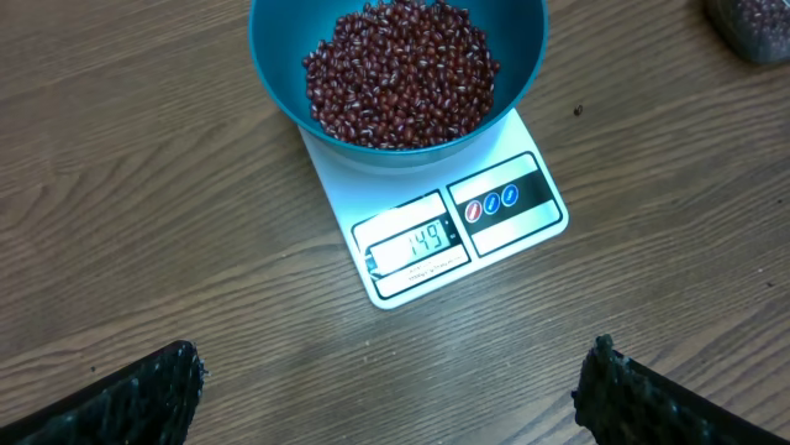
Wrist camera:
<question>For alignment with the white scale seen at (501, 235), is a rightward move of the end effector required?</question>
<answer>yes</answer>
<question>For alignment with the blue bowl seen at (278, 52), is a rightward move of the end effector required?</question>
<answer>no</answer>
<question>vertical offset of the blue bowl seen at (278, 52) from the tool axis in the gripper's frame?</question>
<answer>up 5.8 cm</answer>
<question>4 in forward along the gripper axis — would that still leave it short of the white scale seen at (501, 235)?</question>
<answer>yes</answer>
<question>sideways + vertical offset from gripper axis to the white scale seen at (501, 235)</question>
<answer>right 7.3 cm / down 5.9 cm</answer>
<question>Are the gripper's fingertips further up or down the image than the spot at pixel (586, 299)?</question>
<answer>down</answer>
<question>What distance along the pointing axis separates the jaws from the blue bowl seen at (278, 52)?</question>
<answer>19.8 cm</answer>
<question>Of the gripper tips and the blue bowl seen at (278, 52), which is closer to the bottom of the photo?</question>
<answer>the gripper tips</answer>
